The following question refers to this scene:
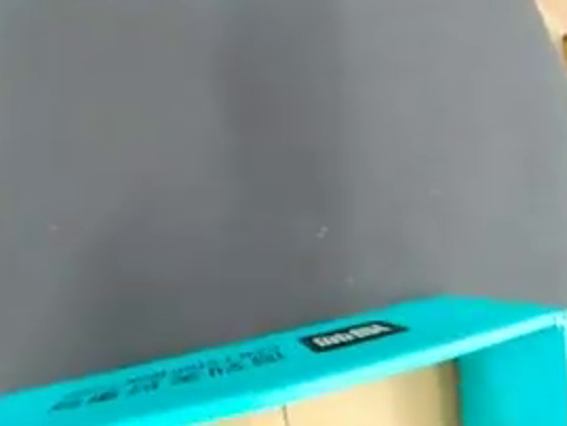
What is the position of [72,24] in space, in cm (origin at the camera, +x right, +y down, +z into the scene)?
(-16.6, -17.1, 32.6)

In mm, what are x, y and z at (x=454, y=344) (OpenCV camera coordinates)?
(81, 56, 191)

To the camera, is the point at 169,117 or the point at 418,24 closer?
the point at 169,117

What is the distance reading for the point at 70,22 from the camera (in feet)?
1.071

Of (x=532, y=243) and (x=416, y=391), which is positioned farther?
(x=532, y=243)

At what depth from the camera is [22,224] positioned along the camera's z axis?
29.7cm

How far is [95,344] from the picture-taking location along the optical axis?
0.960 feet

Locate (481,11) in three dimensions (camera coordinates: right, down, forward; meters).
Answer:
(0.205, -0.217, 0.395)

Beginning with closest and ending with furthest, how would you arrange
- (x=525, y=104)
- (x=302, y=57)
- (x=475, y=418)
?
(x=475, y=418)
(x=302, y=57)
(x=525, y=104)

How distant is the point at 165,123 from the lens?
0.325 meters

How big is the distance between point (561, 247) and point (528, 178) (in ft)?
0.240

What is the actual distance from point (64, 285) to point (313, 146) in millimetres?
213

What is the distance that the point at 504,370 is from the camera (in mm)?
261

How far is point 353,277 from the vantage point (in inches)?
13.01

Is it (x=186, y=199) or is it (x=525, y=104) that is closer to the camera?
(x=186, y=199)

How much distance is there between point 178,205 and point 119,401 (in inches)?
6.11

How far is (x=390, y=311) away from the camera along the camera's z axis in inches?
12.07

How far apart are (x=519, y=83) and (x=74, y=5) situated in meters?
0.408

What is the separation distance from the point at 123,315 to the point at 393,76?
28.9cm

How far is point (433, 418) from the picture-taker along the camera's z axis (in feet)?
1.050

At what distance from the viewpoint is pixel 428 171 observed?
0.354 m

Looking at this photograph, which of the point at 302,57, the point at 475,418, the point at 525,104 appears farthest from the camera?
the point at 525,104

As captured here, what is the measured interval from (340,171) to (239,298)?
12.3 cm
